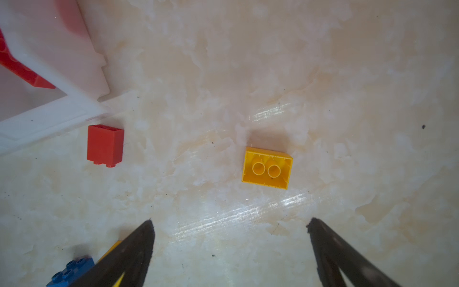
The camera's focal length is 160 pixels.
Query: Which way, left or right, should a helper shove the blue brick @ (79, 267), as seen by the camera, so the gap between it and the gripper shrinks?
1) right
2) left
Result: 1
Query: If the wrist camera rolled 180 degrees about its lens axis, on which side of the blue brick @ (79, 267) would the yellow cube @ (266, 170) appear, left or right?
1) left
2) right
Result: 1
